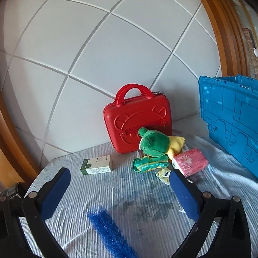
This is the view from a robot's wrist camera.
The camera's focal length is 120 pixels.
Q: Please report how much more distance separates the camera from the surface at [62, 166] than from the surface at [152, 214].
A: 289 mm
Q: How far is the green frog plush located at [154, 144] from me, looking through this camera?
A: 416 mm
Q: Give the depth of the surface at [116, 83] relative to the camera.
A: 594 mm
Q: Give me the range from the camera to the surface at [147, 79].
A: 622 mm
Q: Judge whether the surface at [152, 86] lies more than 900 mm away from the camera. (yes/no)
A: no
Q: What's the range from the camera to the surface at [202, 132]?
A: 577 mm
Q: What's the as-the-crow-flies distance from the surface at [62, 166] to the green frog plush located at [154, 144]?
A: 505 mm
Q: the surface at [197, 133] further than 1200 mm from cam
(yes/no)
A: no
